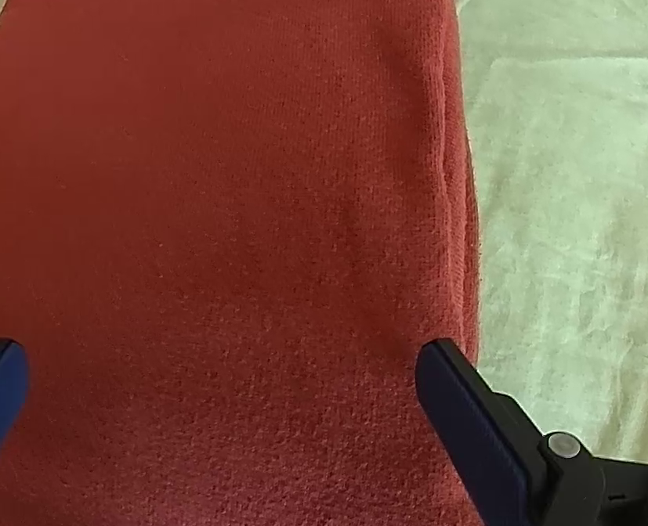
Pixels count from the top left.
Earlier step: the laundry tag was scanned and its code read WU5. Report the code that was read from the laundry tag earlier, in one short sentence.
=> The laundry tag's code was WU5.
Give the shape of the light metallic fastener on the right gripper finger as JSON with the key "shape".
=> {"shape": "round"}
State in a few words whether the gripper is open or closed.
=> The gripper is open
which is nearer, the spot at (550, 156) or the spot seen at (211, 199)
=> spot seen at (211, 199)
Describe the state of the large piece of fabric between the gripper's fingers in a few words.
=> Folded and lying flat
